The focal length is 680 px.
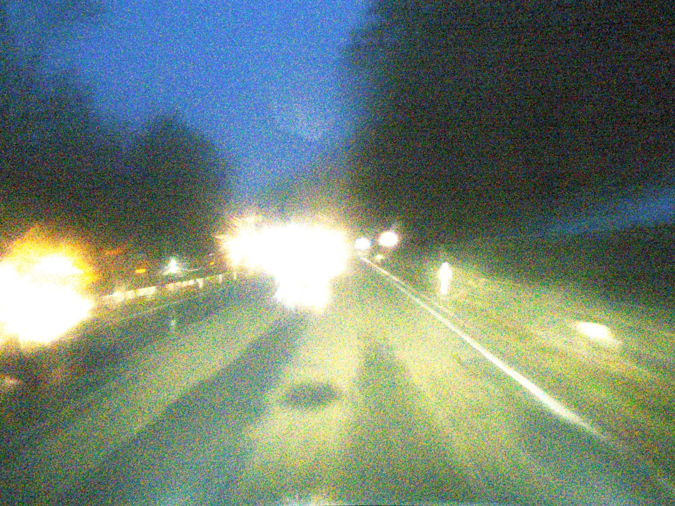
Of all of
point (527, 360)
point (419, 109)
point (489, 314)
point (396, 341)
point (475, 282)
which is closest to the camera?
point (527, 360)

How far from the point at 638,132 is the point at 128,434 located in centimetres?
1255

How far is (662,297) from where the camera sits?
23.8ft

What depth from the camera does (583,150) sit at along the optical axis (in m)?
17.3

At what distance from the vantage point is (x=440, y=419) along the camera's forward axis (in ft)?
20.2

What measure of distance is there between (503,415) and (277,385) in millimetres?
2579

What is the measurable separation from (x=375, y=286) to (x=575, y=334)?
5059 cm

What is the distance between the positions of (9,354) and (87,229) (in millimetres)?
60618

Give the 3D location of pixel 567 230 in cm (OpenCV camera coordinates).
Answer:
(379, -36, 1104)

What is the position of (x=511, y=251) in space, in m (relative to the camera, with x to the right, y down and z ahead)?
(3.83, -0.03, 14.83)

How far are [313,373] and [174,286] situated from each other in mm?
14203

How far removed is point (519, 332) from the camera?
11506 mm

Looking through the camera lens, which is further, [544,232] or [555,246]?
[544,232]

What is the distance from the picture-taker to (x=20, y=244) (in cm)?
4497

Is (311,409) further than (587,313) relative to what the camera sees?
No

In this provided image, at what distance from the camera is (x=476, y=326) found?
44.0ft

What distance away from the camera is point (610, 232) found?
9.01 meters

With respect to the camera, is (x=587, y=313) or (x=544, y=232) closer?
(x=587, y=313)

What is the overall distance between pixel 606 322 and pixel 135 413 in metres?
5.86

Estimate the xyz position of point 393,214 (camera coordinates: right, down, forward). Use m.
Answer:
(4.95, -3.22, 60.14)

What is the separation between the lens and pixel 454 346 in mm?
10541

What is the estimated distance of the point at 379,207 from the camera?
60.3 meters

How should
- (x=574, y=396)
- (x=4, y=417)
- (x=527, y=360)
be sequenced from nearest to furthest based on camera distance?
(x=4, y=417), (x=574, y=396), (x=527, y=360)
